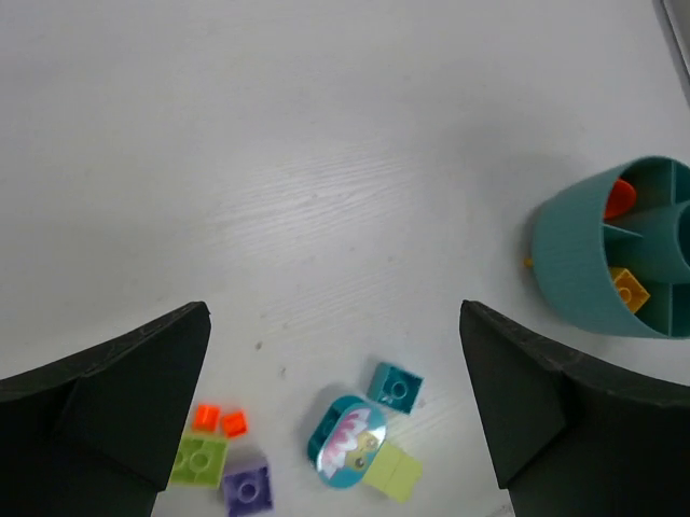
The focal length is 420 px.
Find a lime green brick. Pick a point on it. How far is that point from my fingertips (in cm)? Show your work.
Where the fingertips would meet: pixel (331, 310), depth ≈ 14.9 cm
Lime green brick: pixel (199, 458), depth ≈ 27.9 cm
Ahead = object depth − fingertip depth = 27.9 − 14.9 = 13.0 cm
Right of the fingertips ≈ -9.3 cm
Down from the fingertips ≈ 11.3 cm
Total distance = √(ahead² + right² + down²) = √(13.0² + (-9.3)² + 11.3²) = 19.6 cm
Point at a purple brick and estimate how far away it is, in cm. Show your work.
Location: (245, 481)
Edges: (224, 491), (269, 485)
Apparent span = √((269 − 224)² + (491 − 485)²) = 45 px
Real span ≈ 3.0 cm
Distance = focal length × real span ÷ apparent span = 420 × 3.0 ÷ 45 = 28.0 cm
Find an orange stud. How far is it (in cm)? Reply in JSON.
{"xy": [207, 417], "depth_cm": 29.5}
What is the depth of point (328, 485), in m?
0.291
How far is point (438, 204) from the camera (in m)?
0.382
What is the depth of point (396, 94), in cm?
38.2
